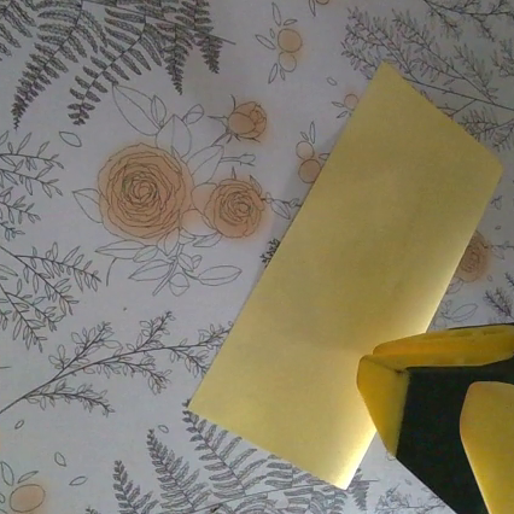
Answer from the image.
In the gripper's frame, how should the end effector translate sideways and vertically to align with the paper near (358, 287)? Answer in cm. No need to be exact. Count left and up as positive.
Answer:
-7, -5
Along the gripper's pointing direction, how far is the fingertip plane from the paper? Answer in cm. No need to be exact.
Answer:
13
